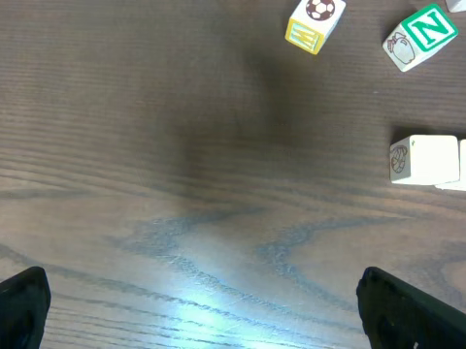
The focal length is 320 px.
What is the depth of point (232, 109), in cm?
25.9
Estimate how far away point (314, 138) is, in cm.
24.8
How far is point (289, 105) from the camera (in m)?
0.25
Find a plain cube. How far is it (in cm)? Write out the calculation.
Position in the image: (423, 154)
Endpoints: (424, 135), (424, 184)
Size in the image = 184 - 135 = 49 px
Actual size ≈ 3.3 cm
Depth = focal length × actual size / size in the image = 320 × 3.3 / 49 = 21.6 cm
